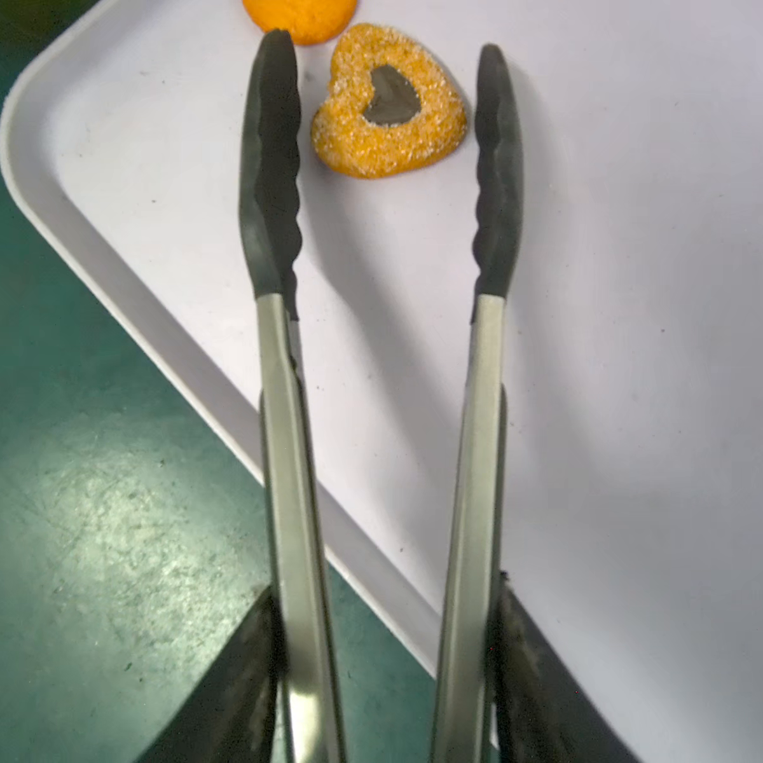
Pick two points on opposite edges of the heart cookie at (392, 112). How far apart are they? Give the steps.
Physical span ≈ 4.7 cm
Opposite edges: (373, 177), (415, 41)
Span in pixels = √((415 − 373)² + (177 − 41)²) = 142 px
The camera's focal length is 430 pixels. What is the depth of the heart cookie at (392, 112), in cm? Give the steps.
Depth = focal length × physical span ÷ span in pixels = 430 × 4.7 ÷ 142 = 14.2 cm
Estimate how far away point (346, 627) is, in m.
0.146
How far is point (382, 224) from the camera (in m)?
0.154
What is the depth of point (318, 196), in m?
0.154
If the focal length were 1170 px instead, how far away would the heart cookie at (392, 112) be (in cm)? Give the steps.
Depth = focal length × physical span ÷ span in pixels = 1170 × 4.7 ÷ 142 = 38.7 cm
